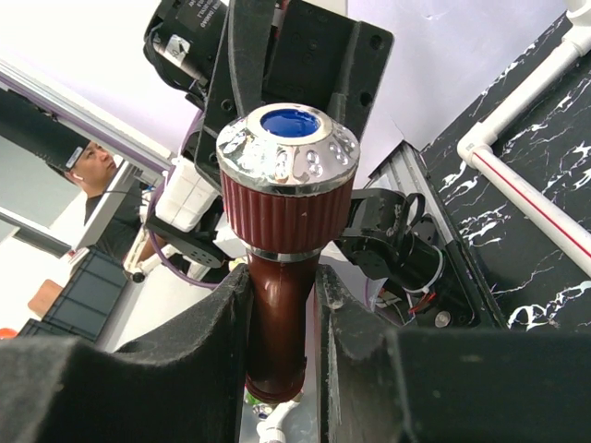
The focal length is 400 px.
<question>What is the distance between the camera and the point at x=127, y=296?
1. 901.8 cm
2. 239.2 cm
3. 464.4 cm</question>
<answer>2</answer>
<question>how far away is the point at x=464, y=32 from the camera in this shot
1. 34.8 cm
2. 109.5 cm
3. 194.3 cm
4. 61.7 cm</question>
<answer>4</answer>
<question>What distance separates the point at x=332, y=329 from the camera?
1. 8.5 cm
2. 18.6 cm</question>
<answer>1</answer>
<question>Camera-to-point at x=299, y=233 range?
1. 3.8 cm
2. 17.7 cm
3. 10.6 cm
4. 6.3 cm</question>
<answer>3</answer>
